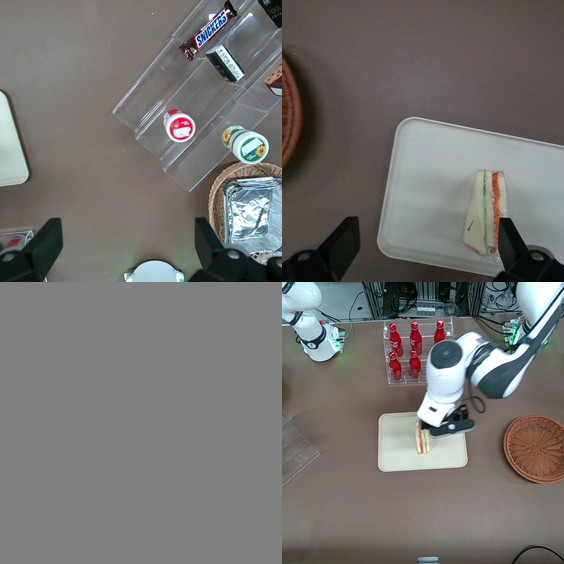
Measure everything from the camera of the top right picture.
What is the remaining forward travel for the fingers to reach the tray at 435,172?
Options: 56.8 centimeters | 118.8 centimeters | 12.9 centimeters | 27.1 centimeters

27.1 centimeters

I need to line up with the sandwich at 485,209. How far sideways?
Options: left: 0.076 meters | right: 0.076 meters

right: 0.076 meters

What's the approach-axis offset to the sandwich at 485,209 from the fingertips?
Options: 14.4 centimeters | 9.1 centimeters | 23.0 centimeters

23.0 centimeters

